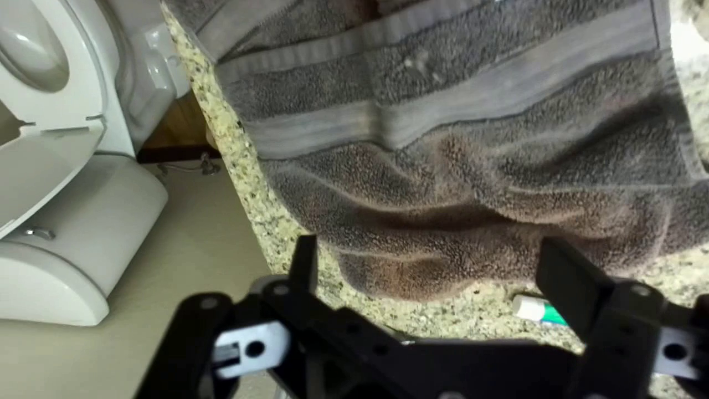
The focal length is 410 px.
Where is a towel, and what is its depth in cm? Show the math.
Position in the image: (466, 125)
Endpoints: (260, 164), (685, 106)
Size in the image = √((685 - 260)² + (164 - 106)²) = 429 px
Actual size ≈ 33.6 cm
Depth = focal length · actual size / size in the image = 410 · 33.6 / 429 = 32.1 cm
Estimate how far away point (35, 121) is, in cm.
103.4
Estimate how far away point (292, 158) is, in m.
0.372
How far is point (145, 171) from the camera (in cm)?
108.2
